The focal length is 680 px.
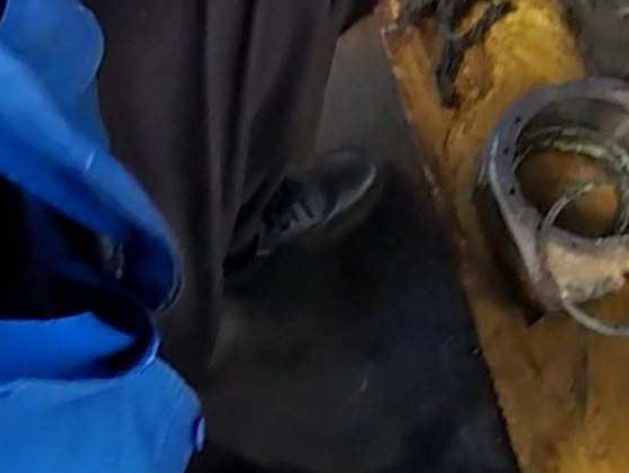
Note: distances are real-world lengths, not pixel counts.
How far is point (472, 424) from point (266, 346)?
25.4cm

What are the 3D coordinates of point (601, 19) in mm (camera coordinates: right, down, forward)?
(381, -287, 875)

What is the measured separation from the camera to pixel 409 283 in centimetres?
82.1

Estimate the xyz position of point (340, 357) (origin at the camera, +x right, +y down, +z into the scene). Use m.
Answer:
(0.032, 0.141, 0.792)

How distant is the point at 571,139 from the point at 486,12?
8.88 inches

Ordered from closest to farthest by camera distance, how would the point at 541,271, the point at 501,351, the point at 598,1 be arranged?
the point at 541,271
the point at 501,351
the point at 598,1

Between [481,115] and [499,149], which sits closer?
[499,149]

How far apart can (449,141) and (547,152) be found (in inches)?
4.91

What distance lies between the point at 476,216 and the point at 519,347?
0.170m

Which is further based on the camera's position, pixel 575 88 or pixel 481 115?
pixel 481 115

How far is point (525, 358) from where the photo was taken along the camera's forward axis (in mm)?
775

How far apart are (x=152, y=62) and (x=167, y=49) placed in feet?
0.041

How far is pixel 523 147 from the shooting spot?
0.828 metres

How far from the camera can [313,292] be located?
2.673 feet

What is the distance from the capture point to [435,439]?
2.481 feet

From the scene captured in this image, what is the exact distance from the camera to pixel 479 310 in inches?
31.60

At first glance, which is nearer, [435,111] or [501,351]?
[501,351]

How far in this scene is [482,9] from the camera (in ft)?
3.041

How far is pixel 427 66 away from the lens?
0.911m

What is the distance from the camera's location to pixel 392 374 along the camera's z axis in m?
0.774

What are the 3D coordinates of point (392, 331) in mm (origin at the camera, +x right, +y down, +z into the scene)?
(93, 113, 799)

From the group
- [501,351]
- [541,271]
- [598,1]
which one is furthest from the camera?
[598,1]

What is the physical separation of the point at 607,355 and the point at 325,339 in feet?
1.090
